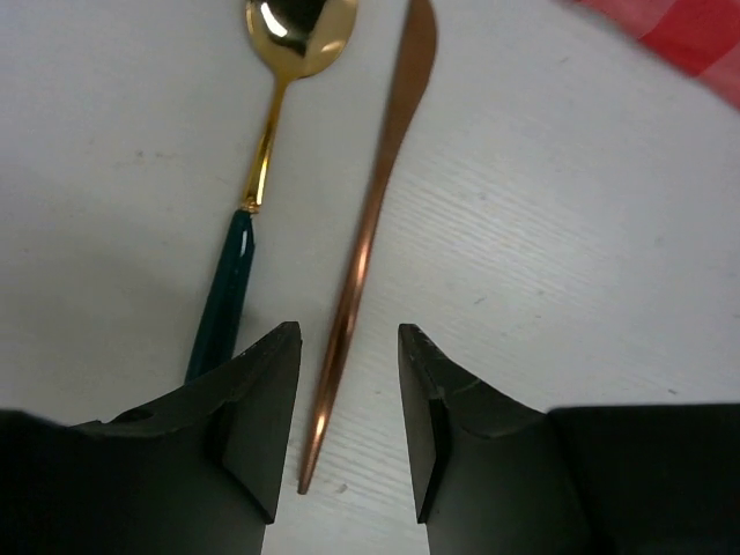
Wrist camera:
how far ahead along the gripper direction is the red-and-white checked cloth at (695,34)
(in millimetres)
About 116 mm
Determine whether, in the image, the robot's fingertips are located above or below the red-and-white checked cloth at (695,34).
Below
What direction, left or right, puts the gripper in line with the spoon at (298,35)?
Left
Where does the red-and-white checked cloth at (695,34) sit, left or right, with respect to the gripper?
Right
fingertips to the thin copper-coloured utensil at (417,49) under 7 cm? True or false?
False
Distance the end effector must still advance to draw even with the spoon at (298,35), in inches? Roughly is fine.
About 4 in
